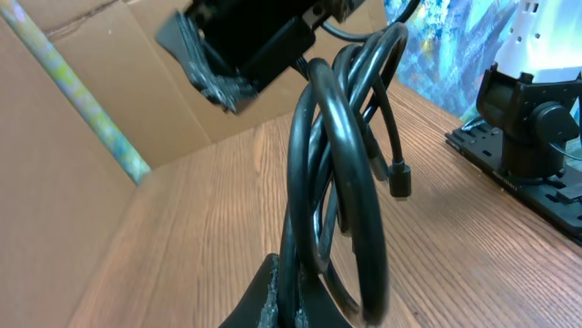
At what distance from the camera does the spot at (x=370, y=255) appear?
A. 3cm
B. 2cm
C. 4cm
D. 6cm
D.
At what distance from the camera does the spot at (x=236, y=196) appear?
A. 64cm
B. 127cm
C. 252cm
A.
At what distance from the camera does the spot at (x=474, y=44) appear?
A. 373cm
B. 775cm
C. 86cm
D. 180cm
C.
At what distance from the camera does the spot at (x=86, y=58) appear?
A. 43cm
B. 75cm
B.
